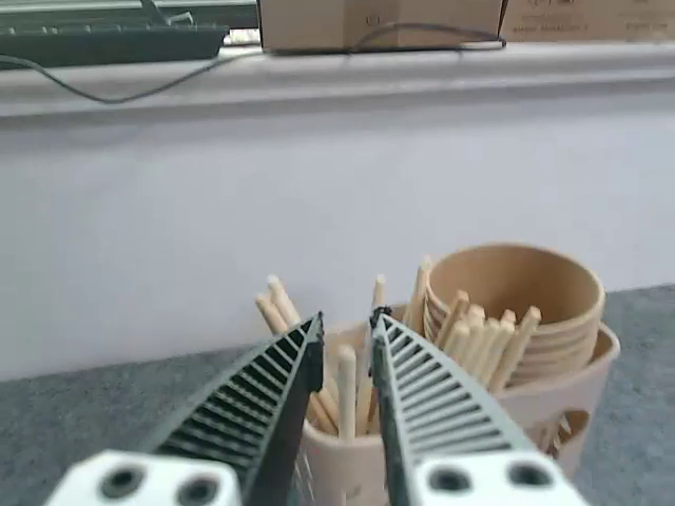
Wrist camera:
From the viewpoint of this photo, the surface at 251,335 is 47.1 cm away.
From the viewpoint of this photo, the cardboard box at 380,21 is 34.4 cm away.
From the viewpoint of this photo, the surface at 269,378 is 10.5 cm away.
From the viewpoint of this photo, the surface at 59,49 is 31.7 cm away.
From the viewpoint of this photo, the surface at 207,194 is 40.0 cm away.
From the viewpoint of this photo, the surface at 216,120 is 37.4 cm away.
